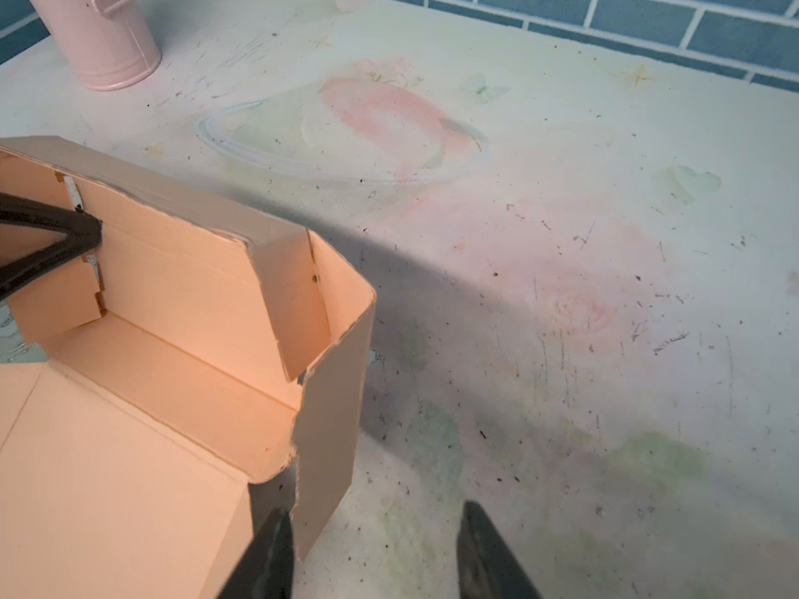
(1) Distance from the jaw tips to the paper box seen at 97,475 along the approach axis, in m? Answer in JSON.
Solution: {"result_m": 0.079}
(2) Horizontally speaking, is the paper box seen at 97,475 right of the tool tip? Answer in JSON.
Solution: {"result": false}
